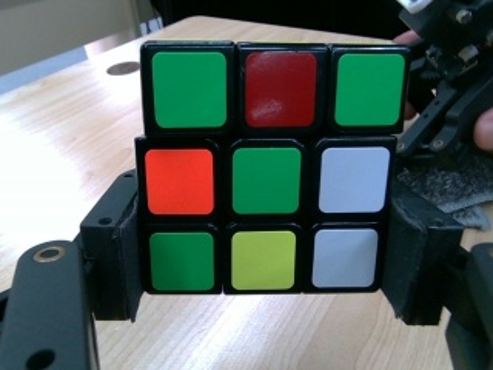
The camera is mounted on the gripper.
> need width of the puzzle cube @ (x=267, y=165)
6.1 cm
